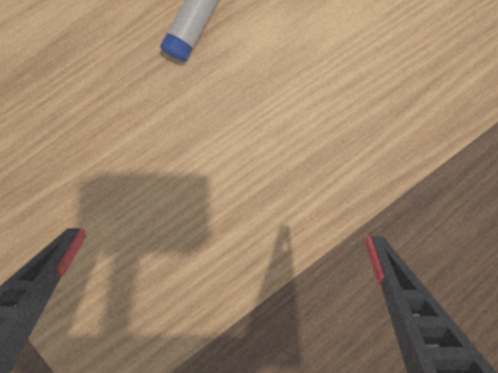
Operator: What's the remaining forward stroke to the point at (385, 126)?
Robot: About 11.8 centimeters.
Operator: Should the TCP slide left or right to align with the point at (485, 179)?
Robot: Right.
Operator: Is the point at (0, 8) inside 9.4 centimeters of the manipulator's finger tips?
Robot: Nope.
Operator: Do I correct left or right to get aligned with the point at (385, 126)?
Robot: Right.
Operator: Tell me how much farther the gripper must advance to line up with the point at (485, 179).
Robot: About 10.6 centimeters.
